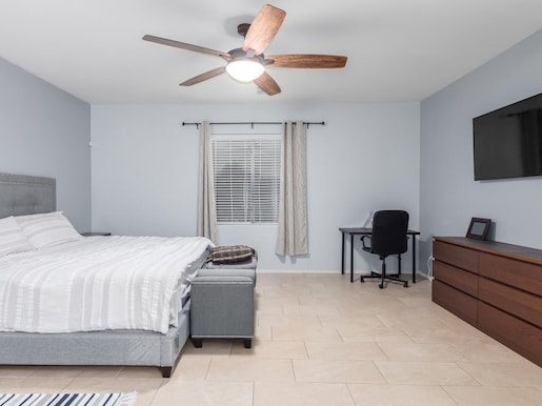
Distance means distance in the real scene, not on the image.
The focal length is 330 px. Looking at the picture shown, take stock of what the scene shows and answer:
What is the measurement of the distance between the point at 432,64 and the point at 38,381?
4.39 m

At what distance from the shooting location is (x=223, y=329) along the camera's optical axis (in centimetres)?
244

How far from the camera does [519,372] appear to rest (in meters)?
2.30

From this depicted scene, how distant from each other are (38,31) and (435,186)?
480 cm

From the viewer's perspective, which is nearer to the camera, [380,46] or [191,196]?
[380,46]

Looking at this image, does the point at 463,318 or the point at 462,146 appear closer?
the point at 463,318

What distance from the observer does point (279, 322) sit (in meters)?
3.08

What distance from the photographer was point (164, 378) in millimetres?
2088

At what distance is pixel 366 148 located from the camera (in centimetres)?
502

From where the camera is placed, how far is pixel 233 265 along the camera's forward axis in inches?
123

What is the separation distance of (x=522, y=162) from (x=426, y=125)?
2.01 meters

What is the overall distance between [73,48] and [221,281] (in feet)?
8.47

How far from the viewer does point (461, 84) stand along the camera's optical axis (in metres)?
4.00

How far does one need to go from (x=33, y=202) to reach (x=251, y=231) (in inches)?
110

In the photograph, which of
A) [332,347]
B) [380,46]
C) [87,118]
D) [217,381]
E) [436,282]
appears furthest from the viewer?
[87,118]

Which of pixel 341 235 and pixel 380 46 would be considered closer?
pixel 380 46

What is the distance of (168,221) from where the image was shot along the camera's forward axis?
4946 mm

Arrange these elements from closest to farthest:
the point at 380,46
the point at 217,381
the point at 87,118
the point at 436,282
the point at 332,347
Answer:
the point at 217,381, the point at 332,347, the point at 380,46, the point at 436,282, the point at 87,118

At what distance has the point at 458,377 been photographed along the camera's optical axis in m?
2.22

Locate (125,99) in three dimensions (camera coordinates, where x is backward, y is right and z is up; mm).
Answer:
(-4605, -2099, 1497)

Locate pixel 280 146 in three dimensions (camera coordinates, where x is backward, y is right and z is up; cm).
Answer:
(-494, 13, 85)

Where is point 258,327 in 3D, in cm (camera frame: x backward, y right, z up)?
(-294, -12, -111)

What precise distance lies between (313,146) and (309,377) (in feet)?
11.4
